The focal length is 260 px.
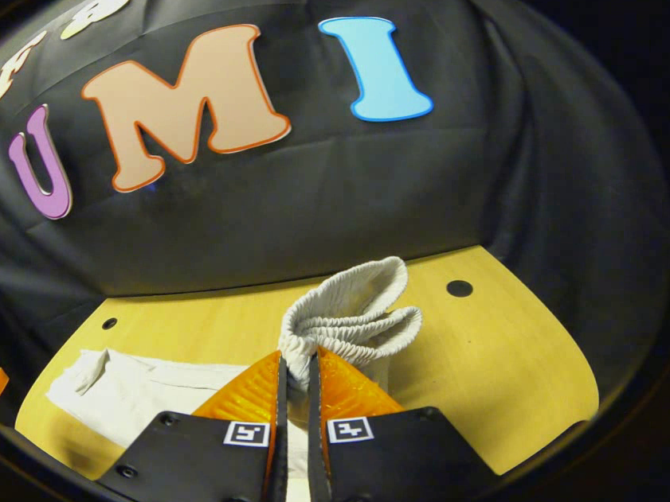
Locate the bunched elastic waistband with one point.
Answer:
[352,313]

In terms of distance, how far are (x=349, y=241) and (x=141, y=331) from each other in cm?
50.7

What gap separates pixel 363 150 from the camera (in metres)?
0.397

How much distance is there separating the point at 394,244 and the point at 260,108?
1.291ft

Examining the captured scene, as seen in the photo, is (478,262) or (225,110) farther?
(478,262)

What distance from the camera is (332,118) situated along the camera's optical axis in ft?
1.156

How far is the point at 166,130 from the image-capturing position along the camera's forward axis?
1.012 ft

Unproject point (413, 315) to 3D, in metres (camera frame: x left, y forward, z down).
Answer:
(-0.064, 0.190, 0.057)

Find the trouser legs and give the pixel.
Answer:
(141, 396)

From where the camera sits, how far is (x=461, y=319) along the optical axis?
1.255ft

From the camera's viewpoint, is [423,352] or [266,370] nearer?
[266,370]

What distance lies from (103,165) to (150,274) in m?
0.313

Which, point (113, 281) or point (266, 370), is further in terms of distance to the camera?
point (113, 281)

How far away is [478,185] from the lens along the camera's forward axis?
1.556 ft

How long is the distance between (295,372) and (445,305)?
375 millimetres

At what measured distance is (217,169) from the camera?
1.245 ft

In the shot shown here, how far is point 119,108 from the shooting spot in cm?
24.7

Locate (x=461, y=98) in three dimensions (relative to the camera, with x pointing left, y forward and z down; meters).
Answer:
(-0.250, 0.345, -0.309)

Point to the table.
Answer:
(499, 380)

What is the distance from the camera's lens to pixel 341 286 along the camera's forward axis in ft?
0.612
